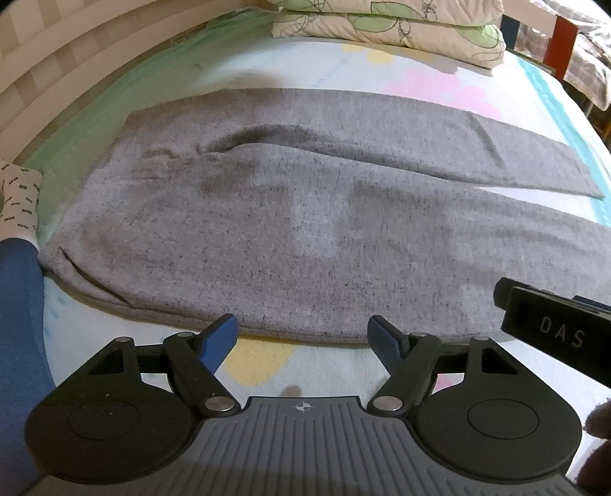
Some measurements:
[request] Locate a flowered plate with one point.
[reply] I can't spot any flowered plate.
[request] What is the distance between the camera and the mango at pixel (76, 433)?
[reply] I can't spot any mango.
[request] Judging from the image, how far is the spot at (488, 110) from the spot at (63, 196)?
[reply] 80.1 cm
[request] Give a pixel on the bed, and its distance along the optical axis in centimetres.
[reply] (344, 57), 53.9 cm
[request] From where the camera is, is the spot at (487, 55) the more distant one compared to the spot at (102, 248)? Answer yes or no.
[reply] yes
